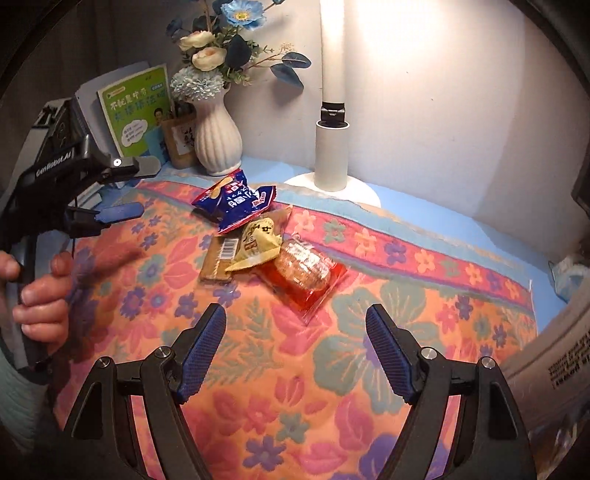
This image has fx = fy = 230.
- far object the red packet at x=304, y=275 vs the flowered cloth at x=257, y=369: red packet
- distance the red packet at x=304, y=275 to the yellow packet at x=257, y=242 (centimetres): 5.4
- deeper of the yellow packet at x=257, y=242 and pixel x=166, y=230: pixel x=166, y=230
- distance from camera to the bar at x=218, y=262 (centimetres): 24.1
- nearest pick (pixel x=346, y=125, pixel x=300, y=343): pixel x=300, y=343
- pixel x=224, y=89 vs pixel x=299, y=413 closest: pixel x=299, y=413
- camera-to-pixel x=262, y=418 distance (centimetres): 14.3
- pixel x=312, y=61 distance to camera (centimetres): 26.0
